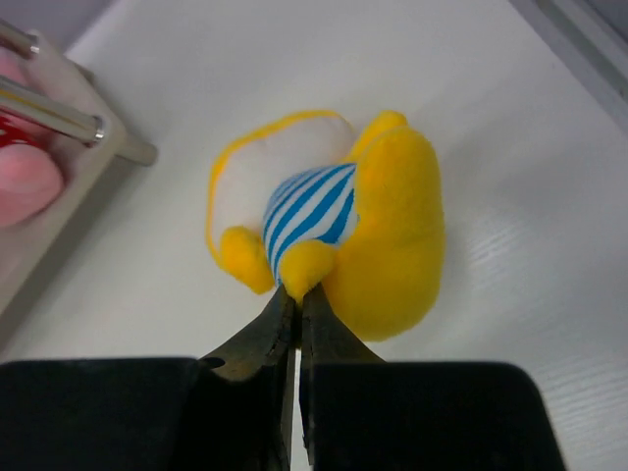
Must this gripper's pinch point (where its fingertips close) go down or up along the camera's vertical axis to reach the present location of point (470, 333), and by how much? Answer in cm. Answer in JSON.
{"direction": "down", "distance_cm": 4.2}

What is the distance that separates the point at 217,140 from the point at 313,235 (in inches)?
9.05

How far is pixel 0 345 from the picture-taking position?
438mm

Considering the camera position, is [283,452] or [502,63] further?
[502,63]

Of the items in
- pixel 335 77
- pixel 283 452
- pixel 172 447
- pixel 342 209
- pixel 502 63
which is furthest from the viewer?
pixel 335 77

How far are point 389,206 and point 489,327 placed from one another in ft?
0.478

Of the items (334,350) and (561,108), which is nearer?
(334,350)

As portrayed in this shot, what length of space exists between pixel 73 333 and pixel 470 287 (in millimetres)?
383

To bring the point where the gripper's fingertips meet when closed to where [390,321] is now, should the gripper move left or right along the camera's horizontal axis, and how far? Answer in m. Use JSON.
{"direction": "right", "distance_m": 0.034}

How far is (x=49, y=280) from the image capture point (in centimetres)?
41.8

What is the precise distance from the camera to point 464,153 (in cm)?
26.4

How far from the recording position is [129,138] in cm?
37.1

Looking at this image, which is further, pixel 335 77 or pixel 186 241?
pixel 186 241

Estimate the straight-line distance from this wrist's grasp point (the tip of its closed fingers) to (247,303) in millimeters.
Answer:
178

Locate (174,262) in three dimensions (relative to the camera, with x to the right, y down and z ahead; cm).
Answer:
(-12.9, 2.2, 35.2)

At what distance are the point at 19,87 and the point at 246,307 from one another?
0.236m

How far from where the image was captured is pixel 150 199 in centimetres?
37.2

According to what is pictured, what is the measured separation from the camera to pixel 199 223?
345 millimetres

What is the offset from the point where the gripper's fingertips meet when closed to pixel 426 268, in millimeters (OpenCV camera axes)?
(50, -7, 7)

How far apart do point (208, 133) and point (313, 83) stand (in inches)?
4.23

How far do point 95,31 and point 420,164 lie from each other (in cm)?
45.4

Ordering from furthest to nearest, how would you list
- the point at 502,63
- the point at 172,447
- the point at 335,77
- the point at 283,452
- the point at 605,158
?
1. the point at 335,77
2. the point at 502,63
3. the point at 605,158
4. the point at 283,452
5. the point at 172,447

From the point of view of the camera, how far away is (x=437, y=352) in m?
0.257

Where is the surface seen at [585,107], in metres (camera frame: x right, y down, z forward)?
(0.169, -0.082, 0.240)

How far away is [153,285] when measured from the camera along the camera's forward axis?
358 millimetres

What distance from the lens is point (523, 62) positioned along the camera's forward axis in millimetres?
256

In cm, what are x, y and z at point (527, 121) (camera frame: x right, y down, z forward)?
(13.8, -7.7, 25.1)
